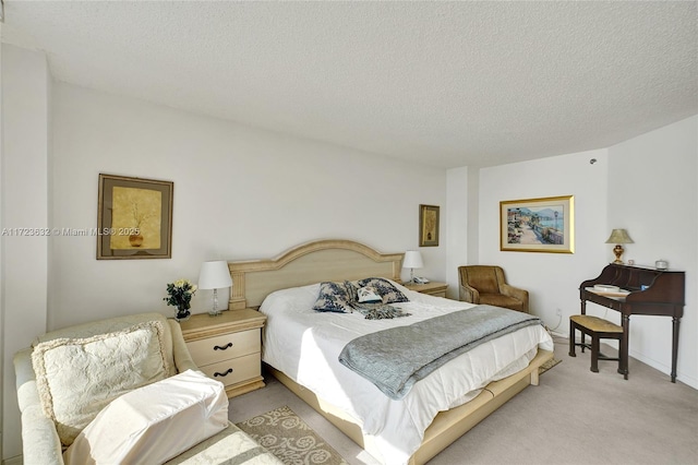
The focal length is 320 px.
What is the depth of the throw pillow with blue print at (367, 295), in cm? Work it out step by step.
Edges: (357, 296), (380, 296)
Actual span ≈ 25.1 cm
Span in the image = 380 - 357 = 23 px
Distance from the camera = focal length * actual span / span in the image = 320 * 25.1 / 23 = 349.2 cm
